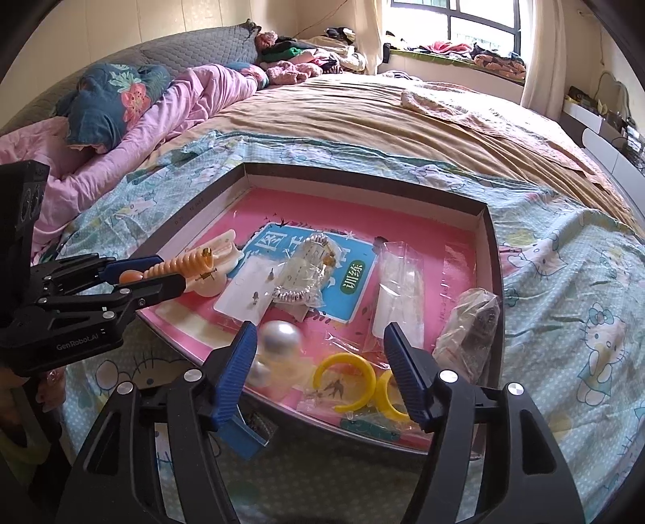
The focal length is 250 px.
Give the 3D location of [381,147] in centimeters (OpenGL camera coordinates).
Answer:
(10.6, 20.3, -38.4)

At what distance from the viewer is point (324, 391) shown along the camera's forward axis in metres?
0.14

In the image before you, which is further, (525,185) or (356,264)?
(525,185)

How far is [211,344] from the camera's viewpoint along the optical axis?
0.546 feet

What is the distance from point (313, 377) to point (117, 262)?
17.2 cm

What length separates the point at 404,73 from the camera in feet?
5.71

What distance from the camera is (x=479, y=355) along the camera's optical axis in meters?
0.11

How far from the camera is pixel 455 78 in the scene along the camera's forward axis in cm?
165.3

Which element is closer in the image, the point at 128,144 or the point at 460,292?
the point at 460,292

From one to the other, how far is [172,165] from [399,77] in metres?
2.22

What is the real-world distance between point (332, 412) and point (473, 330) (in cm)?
9.6

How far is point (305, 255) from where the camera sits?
7.41 inches

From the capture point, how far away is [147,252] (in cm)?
20.7

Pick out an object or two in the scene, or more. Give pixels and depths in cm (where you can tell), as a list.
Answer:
- bagged silver bracelet (306,274)
- dark-rimmed tray (361,183): 25.6 cm
- earring card (250,298): 18.0 cm
- orange ribbed hair clip (190,262): 15.9 cm
- pearl hair clip (278,339): 13.8 cm
- pink quilt (194,101): 66.5 cm

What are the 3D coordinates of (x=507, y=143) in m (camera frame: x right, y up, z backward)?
(0.438, 0.285, -0.399)

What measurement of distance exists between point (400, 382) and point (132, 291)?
0.16 m

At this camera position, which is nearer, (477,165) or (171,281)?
(171,281)

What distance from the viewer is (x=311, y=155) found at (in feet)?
1.23
